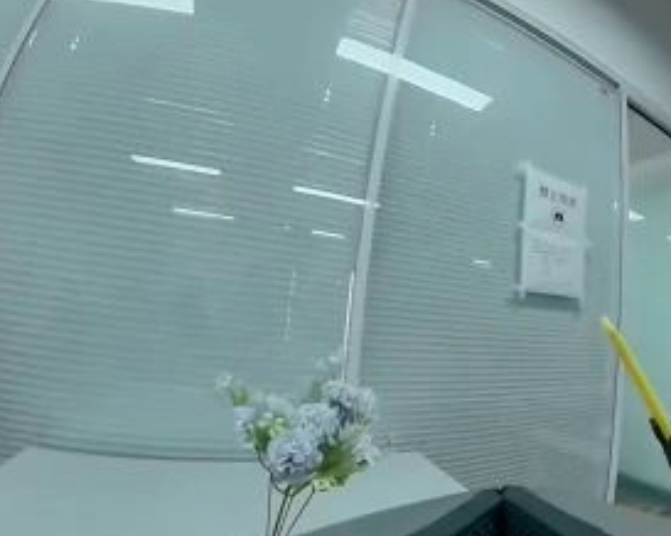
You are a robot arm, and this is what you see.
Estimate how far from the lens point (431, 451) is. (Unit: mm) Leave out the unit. 1041
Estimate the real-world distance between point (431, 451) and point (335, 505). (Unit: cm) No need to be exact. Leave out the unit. 46
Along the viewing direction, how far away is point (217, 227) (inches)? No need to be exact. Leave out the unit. 40
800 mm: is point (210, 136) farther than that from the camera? yep
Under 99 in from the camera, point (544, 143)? yep
